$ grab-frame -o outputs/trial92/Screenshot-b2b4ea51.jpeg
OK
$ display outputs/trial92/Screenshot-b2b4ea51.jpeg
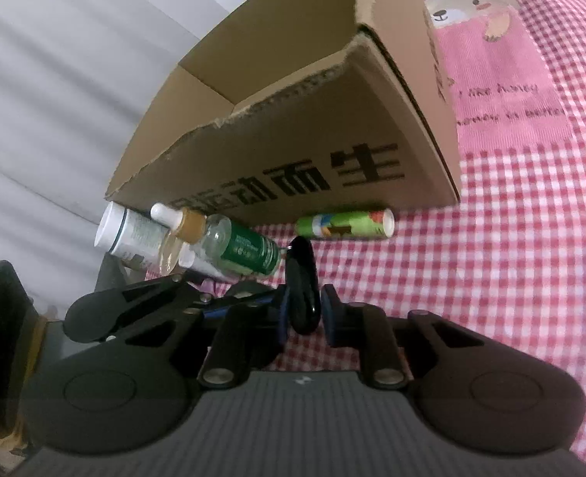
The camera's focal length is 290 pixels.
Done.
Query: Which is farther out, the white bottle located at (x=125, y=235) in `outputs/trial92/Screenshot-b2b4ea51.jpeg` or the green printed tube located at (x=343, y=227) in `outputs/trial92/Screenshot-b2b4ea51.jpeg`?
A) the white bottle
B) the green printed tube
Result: A)
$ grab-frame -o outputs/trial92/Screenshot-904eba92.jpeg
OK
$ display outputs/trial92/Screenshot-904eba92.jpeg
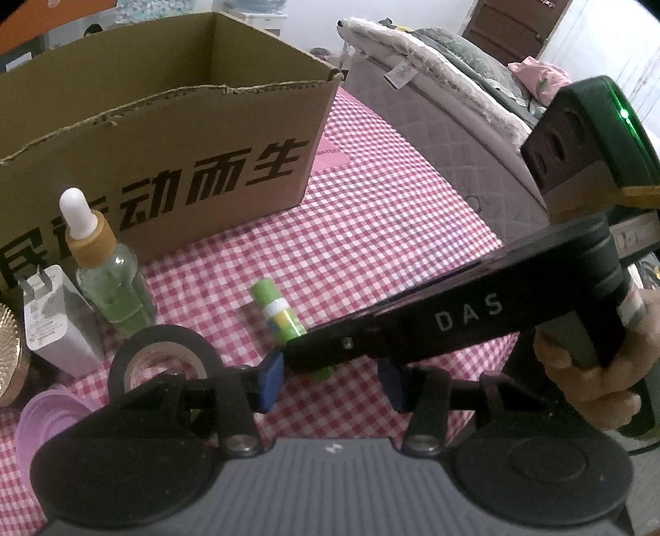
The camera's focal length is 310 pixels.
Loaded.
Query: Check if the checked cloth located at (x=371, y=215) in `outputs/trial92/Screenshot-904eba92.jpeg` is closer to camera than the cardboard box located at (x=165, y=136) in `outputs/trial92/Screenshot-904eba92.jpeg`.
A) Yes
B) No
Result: B)
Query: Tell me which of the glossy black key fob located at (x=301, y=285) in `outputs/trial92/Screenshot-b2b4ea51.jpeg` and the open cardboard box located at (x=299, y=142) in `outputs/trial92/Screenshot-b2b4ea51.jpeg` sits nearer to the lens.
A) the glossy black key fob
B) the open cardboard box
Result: B)
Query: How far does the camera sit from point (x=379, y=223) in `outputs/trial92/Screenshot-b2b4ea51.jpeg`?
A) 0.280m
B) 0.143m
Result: B)
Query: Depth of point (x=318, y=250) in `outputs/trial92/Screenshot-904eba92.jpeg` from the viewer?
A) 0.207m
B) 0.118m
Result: A)
